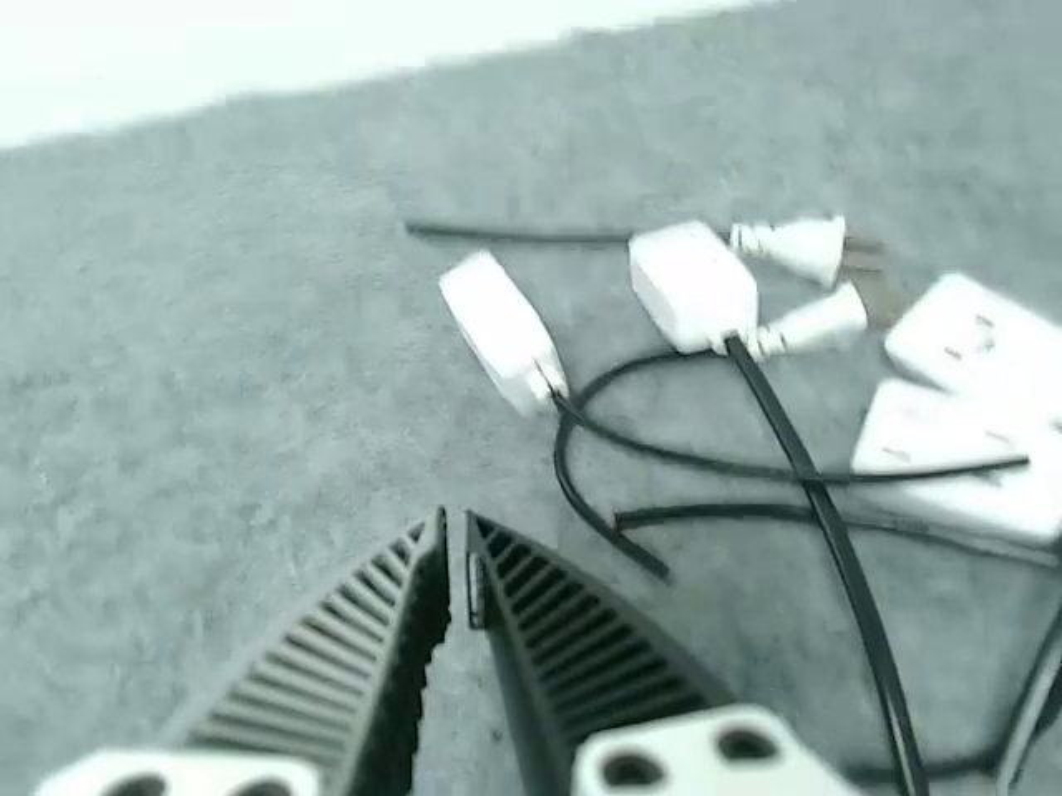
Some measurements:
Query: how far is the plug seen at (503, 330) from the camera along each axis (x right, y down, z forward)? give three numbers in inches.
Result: [-0.3, -0.9, 9.6]
